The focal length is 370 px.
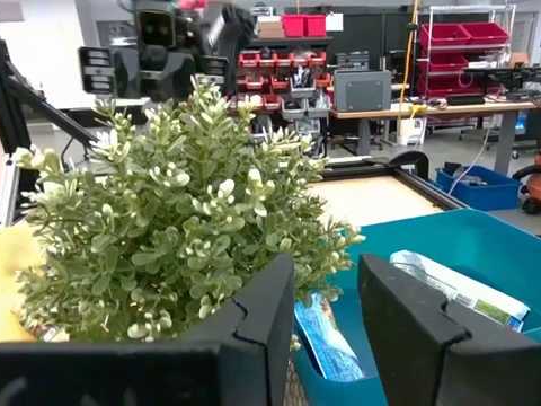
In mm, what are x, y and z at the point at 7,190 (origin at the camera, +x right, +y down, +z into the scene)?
(-444, -22, 636)

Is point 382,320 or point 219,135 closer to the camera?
point 382,320

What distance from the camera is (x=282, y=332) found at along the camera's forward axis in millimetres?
77

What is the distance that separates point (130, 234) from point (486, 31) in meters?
3.476

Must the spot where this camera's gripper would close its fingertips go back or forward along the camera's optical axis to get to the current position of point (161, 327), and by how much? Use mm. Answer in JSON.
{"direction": "forward", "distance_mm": 49}

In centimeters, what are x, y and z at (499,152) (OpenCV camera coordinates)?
(164.4, -36.0, 250.5)

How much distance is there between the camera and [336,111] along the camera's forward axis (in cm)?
205.9

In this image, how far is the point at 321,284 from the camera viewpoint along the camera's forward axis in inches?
7.69

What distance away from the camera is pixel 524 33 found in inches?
144.56

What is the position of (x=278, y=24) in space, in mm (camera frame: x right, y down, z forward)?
(47, -959, 1951)

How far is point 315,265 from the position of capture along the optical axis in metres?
0.193

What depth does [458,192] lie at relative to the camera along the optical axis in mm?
2286

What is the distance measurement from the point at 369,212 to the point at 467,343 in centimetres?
54.9

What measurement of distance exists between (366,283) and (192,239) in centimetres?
8.9

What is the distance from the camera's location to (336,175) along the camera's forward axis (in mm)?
758

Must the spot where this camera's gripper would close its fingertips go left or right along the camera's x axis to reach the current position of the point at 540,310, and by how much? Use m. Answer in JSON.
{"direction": "right", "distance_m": 0.239}

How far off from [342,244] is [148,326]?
4.17 inches

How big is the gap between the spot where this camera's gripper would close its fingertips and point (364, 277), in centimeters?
1.5

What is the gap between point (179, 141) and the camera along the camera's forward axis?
6.66 inches

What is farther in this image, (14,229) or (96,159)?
(14,229)

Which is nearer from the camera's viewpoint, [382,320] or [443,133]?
[382,320]

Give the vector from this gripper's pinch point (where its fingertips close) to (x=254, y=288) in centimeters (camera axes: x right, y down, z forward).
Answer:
(-2.0, 0.0, -2.8)

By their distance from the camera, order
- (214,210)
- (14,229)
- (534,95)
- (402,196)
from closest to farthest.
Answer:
(214,210) < (14,229) < (402,196) < (534,95)

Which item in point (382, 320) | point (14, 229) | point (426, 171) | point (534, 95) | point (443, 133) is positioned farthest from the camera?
point (443, 133)

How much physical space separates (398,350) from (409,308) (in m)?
0.011

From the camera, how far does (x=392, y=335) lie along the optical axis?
0.078 m
